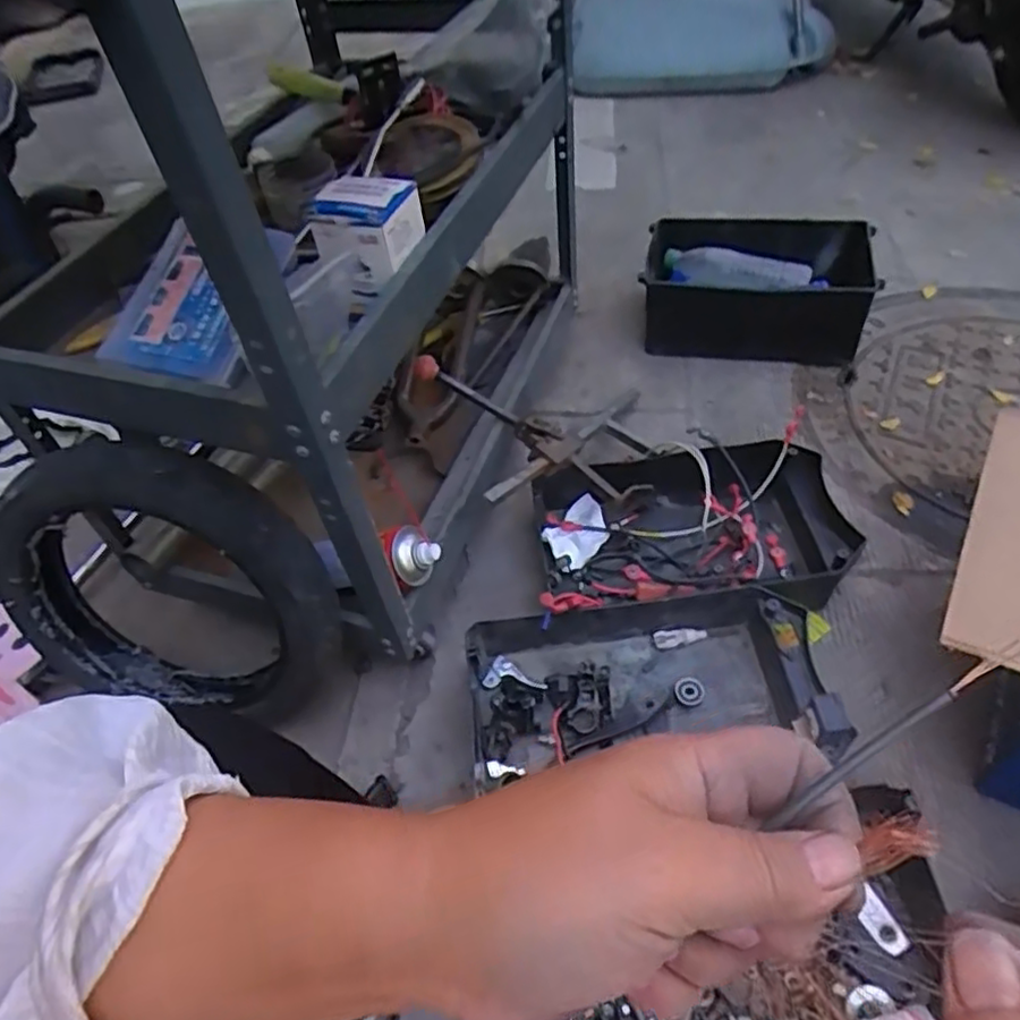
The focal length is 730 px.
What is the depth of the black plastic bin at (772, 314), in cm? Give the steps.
Edges: (639, 279), (877, 285)
Physical size ≈ 38.3 cm
Size in pixels = √((877 − 639)² + (285 − 279)²) = 238 px
Distance = focal length × physical size / size in pixels = 730 × 38.3 / 238 = 117.5 cm
